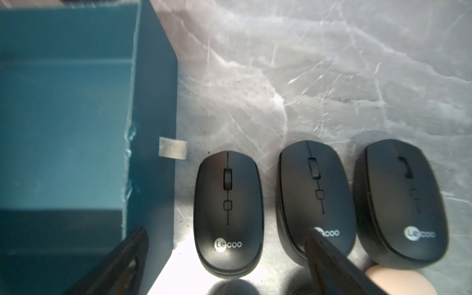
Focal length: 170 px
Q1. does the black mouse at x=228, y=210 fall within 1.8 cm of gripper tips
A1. Nope.

